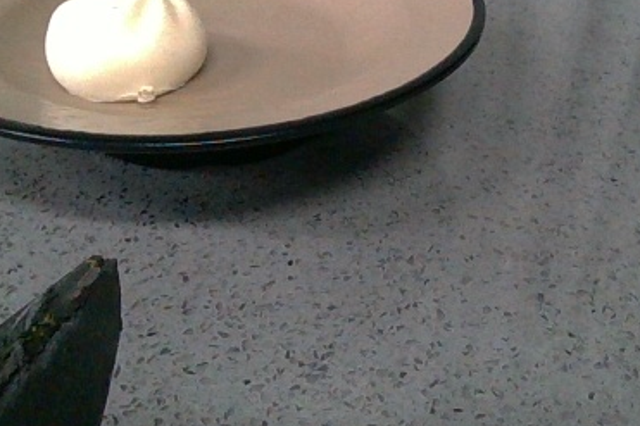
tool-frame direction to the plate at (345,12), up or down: down
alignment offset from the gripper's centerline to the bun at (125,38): left: 0.077 m and down: 0.021 m
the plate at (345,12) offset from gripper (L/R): left: 0.001 m
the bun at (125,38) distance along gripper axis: 0.138 m
